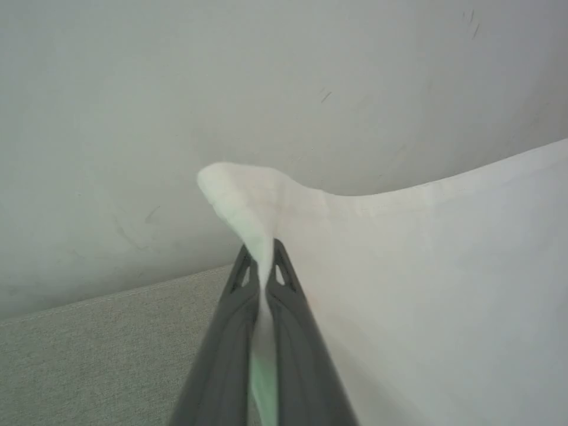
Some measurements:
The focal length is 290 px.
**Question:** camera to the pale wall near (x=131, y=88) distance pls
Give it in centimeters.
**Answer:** About 23.8 cm

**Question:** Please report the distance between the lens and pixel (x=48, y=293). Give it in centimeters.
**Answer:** About 37.2 cm

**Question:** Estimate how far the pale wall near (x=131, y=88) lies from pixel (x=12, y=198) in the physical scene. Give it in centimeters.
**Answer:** About 16.8 cm

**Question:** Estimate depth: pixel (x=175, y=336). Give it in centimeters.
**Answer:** About 24.0 cm

